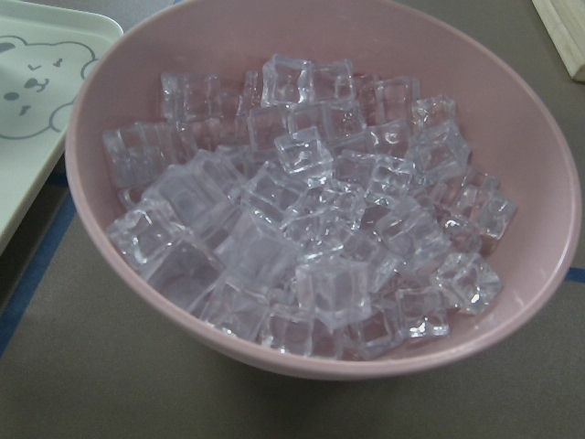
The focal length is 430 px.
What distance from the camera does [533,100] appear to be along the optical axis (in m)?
0.200

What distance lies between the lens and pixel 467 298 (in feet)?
0.564

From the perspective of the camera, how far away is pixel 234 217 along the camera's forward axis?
0.571ft

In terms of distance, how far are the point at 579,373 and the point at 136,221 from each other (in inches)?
9.22

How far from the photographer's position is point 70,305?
214 millimetres

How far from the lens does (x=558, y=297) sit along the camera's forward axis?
250 millimetres

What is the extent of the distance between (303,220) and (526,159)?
111 millimetres

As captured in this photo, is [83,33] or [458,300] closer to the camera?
[458,300]

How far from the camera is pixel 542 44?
15.93 inches

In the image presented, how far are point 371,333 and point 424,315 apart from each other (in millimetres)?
24

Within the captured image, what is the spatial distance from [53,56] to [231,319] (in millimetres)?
279

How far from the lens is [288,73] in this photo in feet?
0.757

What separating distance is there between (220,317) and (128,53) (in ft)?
0.406

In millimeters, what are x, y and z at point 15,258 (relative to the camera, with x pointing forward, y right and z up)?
(225, -147, -19)

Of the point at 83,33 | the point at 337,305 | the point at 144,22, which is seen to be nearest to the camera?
the point at 337,305

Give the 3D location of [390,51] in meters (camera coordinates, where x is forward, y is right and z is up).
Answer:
(0.238, 0.055, 0.095)

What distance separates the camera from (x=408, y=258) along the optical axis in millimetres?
189

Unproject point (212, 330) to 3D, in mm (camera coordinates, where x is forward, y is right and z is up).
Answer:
(120, -23, -31)

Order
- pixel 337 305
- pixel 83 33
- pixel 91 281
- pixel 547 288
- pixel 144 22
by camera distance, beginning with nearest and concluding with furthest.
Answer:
pixel 547 288
pixel 337 305
pixel 144 22
pixel 91 281
pixel 83 33

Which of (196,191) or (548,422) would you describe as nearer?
(196,191)

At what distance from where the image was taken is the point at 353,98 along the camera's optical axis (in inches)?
9.21

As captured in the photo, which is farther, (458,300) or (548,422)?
(548,422)

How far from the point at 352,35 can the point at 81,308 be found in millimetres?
204
